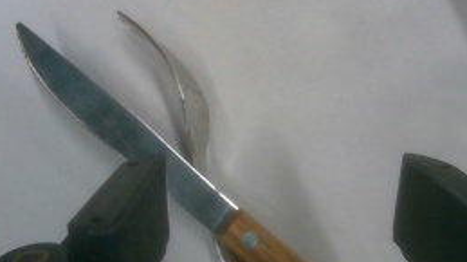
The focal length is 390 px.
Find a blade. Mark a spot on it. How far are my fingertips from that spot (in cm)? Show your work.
Where the fingertips would meet: pixel (277, 182), depth ≈ 11.2 cm
Blade: pixel (116, 125), depth ≈ 14.3 cm
Ahead = object depth - fingertip depth = 14.3 - 11.2 = 3.1 cm
Right of the fingertips ≈ -5.6 cm
Down from the fingertips ≈ -1.8 cm
Total distance = sqrt(ahead^2 + right^2 + down^2) = sqrt(3.1^2 + (-5.6)^2 + (-1.8)^2) = 6.6 cm
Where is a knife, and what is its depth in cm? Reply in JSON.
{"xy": [262, 252], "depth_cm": 13.7}
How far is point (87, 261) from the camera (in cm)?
6.7
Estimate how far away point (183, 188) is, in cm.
14.3
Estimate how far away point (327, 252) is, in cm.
15.3
